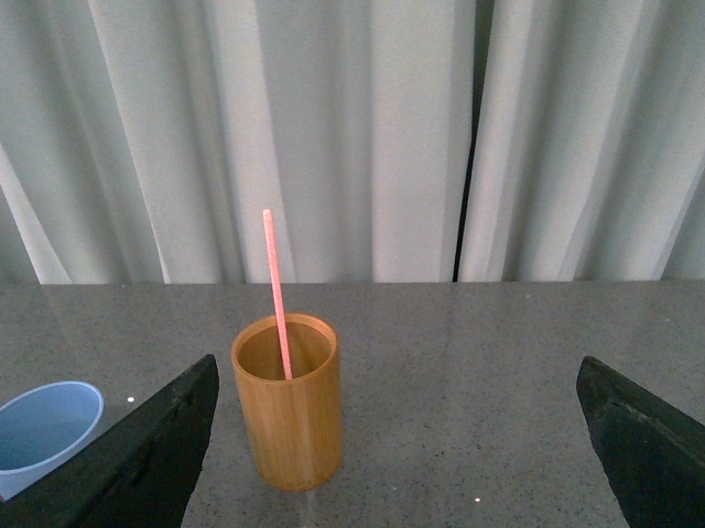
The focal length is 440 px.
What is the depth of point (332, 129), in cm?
56.4
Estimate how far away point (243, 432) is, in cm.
41.8
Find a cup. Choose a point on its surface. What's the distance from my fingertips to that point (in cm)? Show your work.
Where the fingertips would meet: at (387, 367), depth ≈ 10.0 cm
Cup: at (292, 415), depth ≈ 31.5 cm
Ahead = object depth - fingertip depth = 31.5 - 10.0 = 21.5 cm
Right of the fingertips ≈ -5.2 cm
Down from the fingertips ≈ 8.3 cm
Straight-line distance = √(ahead² + right² + down²) = √(21.5² + (-5.2)² + 8.3²) = 23.6 cm
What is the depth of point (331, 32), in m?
0.508
